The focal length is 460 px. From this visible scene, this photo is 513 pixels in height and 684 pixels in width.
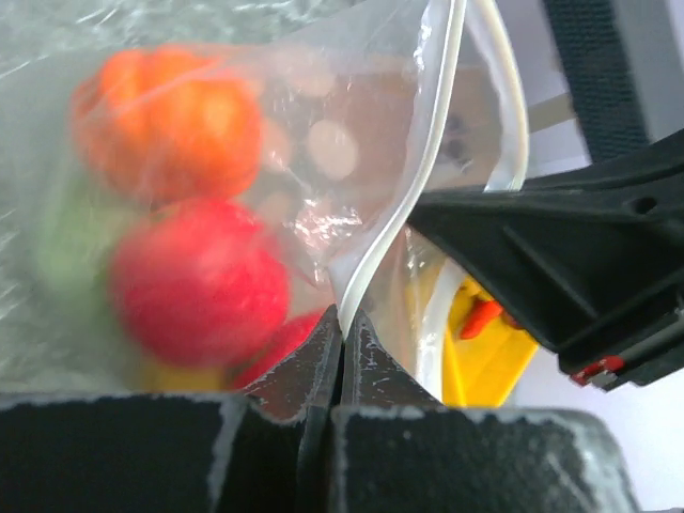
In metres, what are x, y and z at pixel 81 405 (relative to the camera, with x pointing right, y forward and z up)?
(-0.019, 0.035, -0.011)

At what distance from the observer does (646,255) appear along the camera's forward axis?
15.1 cm

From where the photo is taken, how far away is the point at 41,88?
1.045ft

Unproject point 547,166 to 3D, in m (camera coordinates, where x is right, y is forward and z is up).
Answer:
(0.499, 1.084, 0.218)

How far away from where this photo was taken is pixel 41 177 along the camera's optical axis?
0.315 meters

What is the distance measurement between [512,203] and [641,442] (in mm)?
807

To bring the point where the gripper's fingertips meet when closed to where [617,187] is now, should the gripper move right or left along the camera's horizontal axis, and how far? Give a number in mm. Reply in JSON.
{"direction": "right", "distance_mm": 93}

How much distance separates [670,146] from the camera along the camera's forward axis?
152mm

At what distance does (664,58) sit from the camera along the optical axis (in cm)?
45.1

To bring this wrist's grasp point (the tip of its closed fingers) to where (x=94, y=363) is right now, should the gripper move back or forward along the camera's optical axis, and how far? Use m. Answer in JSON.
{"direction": "forward", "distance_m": 0.183}

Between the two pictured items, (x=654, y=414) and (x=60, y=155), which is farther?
(x=654, y=414)

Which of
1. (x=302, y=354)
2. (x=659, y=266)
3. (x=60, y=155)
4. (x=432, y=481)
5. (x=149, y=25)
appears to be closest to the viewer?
(x=432, y=481)

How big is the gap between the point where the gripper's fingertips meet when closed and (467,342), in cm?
62.8

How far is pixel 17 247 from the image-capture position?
0.995ft

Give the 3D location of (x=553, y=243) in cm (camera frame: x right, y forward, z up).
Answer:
(7.7, 16.3, 0.5)

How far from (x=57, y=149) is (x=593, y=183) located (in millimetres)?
330

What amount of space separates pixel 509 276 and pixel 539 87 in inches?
32.62

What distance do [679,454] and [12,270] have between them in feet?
2.977

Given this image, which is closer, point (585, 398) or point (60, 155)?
point (60, 155)

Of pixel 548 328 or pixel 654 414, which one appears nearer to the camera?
pixel 548 328

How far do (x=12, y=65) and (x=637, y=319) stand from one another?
14.87 inches

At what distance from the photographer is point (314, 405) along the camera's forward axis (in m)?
0.072

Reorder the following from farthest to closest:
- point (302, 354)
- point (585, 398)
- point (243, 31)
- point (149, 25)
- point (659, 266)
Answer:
1. point (585, 398)
2. point (243, 31)
3. point (149, 25)
4. point (659, 266)
5. point (302, 354)

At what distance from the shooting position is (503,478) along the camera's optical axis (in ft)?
0.098

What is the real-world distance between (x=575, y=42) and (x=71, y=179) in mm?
365

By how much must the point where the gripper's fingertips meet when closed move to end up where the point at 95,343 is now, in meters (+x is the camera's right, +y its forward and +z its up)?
(-0.176, 0.185, -0.043)

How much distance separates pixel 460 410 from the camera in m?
0.033
